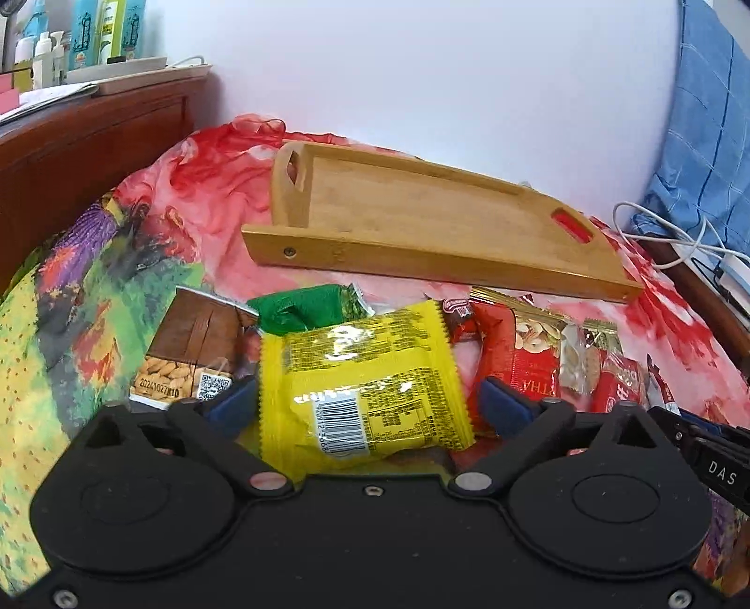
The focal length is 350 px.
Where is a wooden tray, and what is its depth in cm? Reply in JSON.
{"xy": [345, 208], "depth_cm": 30.2}
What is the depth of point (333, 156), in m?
0.42
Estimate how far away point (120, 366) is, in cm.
14.2
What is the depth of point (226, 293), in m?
0.20
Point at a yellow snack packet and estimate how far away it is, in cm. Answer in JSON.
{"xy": [357, 392], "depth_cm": 13.1}
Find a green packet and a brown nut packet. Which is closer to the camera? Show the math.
Green packet: pixel (303, 309), depth: about 17.4 cm
Brown nut packet: pixel (193, 354), depth: about 15.0 cm
Depths: 15.0 < 17.4
Closer to the camera: brown nut packet
